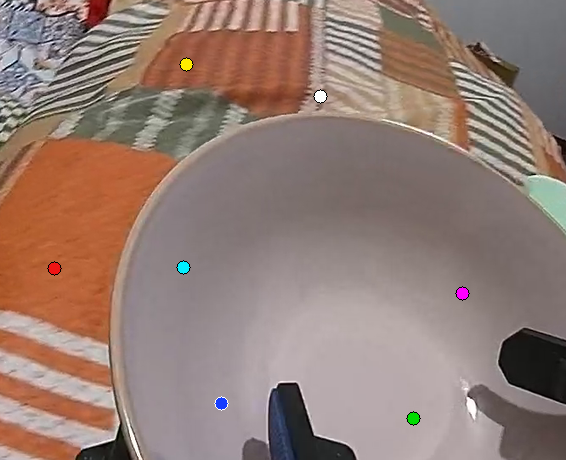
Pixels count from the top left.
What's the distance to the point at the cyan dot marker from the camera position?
12.3 cm or so.
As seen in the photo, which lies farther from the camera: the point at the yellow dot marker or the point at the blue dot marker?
I think the point at the yellow dot marker.
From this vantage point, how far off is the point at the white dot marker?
I'd say 54.2 cm.
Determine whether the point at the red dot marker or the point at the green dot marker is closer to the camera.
That would be the point at the green dot marker.
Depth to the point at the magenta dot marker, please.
The depth is 17.8 cm.
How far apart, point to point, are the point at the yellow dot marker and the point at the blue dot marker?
45.9 cm
